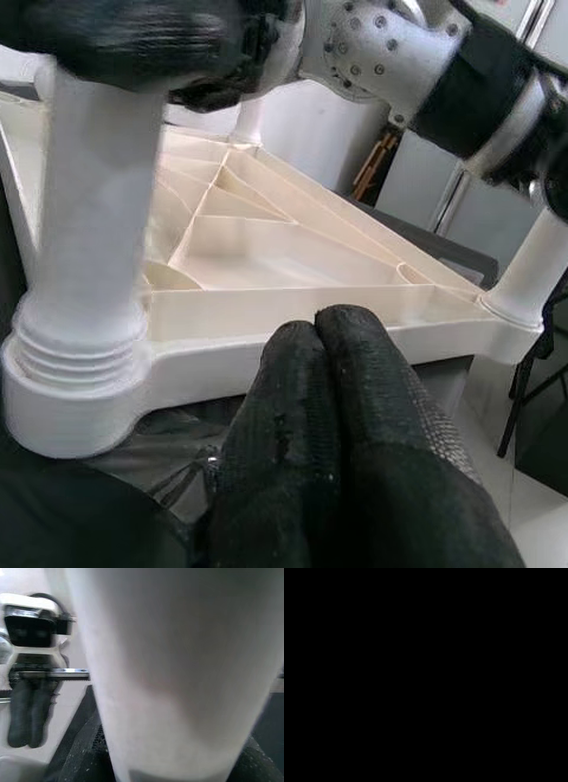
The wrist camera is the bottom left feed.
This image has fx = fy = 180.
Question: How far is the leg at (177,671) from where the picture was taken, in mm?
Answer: 49

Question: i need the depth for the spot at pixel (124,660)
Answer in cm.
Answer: 5.1

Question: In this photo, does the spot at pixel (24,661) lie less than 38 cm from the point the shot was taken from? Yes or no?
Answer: Yes

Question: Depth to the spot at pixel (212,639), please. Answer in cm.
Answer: 4.4

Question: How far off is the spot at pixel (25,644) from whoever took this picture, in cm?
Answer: 17.7

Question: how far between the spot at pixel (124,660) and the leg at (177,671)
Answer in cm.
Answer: 1.5

